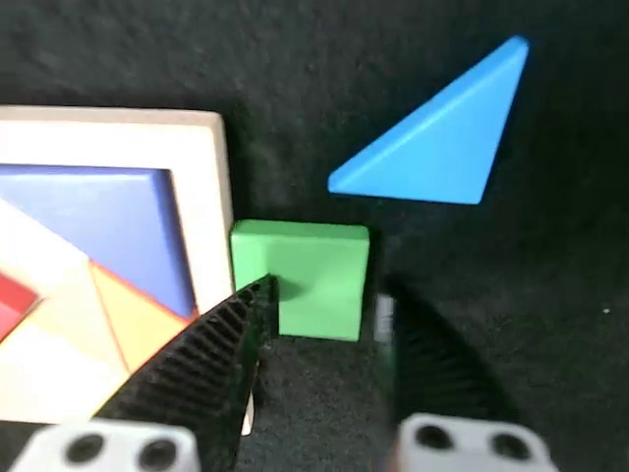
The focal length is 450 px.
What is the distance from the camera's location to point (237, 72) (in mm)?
95

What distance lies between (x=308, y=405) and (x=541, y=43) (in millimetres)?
138

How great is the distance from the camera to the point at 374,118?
0.10m

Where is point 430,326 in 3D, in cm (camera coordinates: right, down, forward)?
(2.9, 2.3, 10.7)

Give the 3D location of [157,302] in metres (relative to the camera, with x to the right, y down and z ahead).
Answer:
(-0.044, 0.021, 0.130)

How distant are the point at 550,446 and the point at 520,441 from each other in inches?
4.88

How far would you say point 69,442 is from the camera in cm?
7.3

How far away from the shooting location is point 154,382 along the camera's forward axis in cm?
9.0

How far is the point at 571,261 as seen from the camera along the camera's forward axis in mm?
120

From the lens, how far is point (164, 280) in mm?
122

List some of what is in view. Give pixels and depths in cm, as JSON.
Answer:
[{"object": "tray", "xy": [211, 188], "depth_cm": 10.5}, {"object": "cloth", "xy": [550, 296], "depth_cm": 12.8}]

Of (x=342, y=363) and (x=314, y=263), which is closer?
(x=314, y=263)

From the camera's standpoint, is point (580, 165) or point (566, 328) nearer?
point (580, 165)

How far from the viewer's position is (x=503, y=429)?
7.8 cm

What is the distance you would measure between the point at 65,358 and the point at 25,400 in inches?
1.44

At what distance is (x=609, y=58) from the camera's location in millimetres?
89

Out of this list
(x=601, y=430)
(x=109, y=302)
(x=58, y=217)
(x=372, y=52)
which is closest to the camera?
(x=372, y=52)
